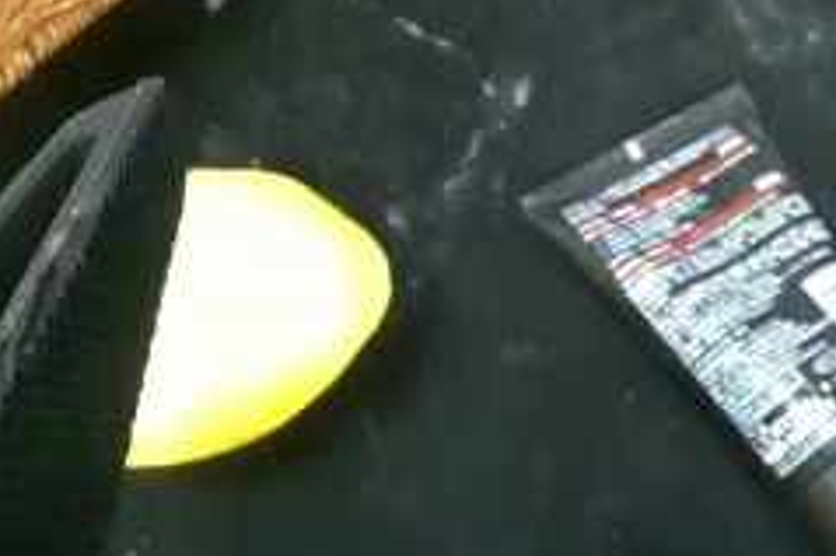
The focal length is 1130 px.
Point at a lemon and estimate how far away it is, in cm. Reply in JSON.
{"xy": [250, 319], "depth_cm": 24.3}
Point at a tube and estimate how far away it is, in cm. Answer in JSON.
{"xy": [760, 319], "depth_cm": 28.5}
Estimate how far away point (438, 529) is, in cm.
28.5
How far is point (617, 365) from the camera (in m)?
0.306
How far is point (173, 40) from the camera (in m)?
0.313
